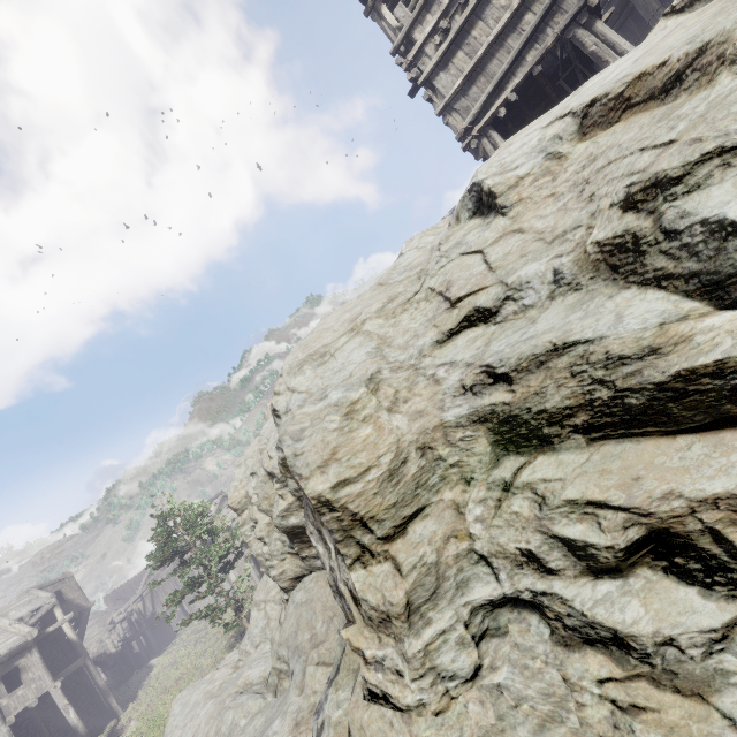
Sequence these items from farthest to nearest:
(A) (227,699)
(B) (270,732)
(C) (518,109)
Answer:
(C) (518,109) > (A) (227,699) > (B) (270,732)

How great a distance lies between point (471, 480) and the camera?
289cm

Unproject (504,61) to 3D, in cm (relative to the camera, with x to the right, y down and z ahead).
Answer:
(350, -787, 945)

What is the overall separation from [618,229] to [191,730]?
13187 mm

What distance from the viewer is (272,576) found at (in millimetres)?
8711

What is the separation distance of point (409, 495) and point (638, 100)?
349 cm

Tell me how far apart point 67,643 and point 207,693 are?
24.1 m

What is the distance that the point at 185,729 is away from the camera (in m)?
9.34

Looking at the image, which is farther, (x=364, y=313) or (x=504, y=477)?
(x=364, y=313)

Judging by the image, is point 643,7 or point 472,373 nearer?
point 472,373

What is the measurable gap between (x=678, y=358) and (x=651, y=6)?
16.5m

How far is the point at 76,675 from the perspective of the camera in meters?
24.4

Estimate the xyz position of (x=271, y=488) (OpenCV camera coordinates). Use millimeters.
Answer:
(-2284, 2824, 8648)

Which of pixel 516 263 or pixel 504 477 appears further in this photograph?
pixel 516 263

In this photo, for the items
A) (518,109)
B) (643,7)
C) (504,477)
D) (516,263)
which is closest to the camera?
(504,477)

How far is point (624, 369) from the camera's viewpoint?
217 cm

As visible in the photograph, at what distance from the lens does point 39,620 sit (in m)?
23.2

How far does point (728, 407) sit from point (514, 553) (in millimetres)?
1531

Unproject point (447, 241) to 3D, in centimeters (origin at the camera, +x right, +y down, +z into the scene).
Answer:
(89, -143, 414)

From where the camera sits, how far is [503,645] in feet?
8.46

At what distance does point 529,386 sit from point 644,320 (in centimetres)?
74

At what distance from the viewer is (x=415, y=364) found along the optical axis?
3.41m

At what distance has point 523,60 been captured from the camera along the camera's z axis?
9195 millimetres
